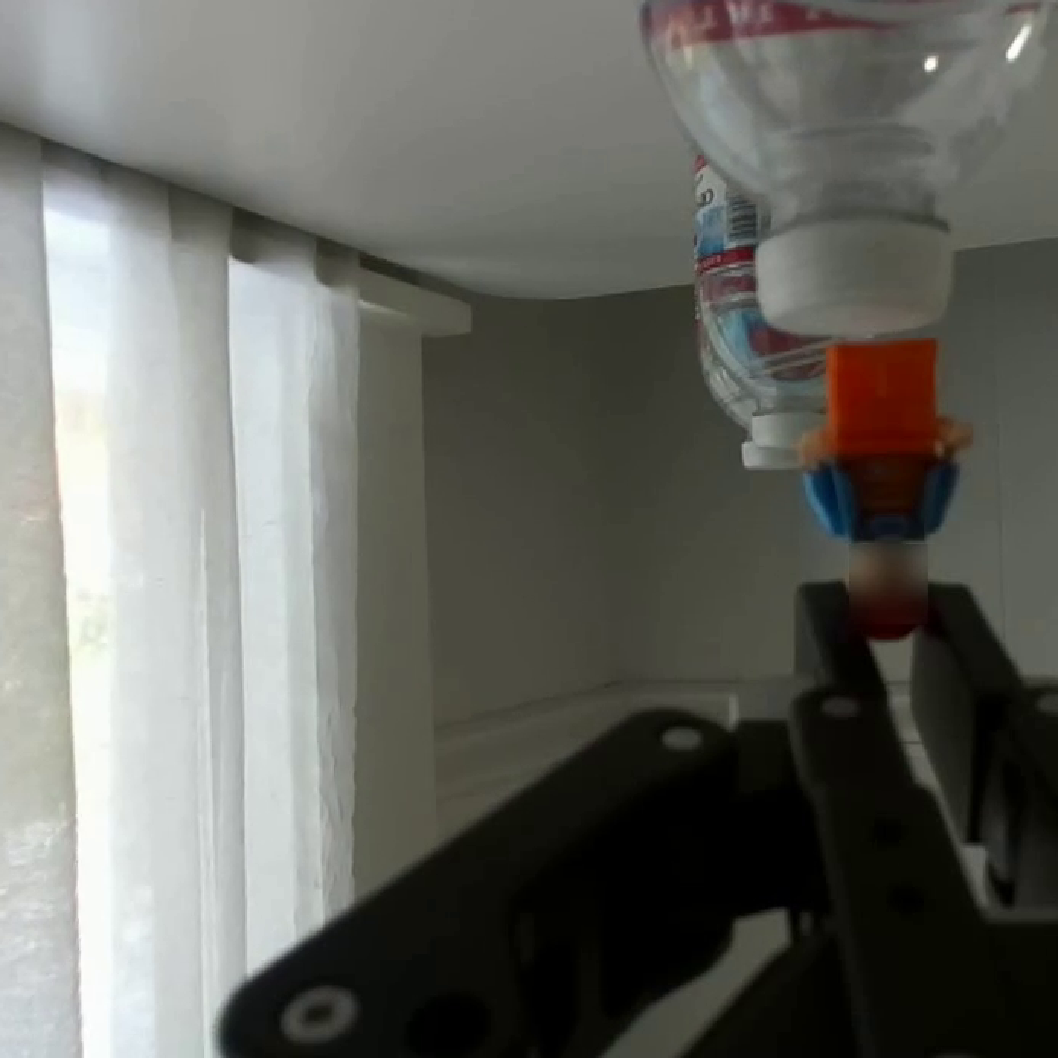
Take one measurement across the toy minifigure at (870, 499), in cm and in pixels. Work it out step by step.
Physical size: about 3.6 cm
Edge pixels: (847, 590), (912, 341)
Size in pixels = sqrt((912 - 847)^2 + (590 - 341)^2) = 257 px
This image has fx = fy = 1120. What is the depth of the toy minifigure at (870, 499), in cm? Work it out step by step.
Distance = focal length * physical size / size in pixels = 1120 * 3.6 / 257 = 15.7 cm
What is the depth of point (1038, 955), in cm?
8.9
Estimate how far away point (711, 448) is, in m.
1.309
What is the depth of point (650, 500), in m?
1.345
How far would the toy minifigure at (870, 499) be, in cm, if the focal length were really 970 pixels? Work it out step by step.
Distance = focal length * physical size / size in pixels = 970 * 3.6 / 257 = 13.6 cm
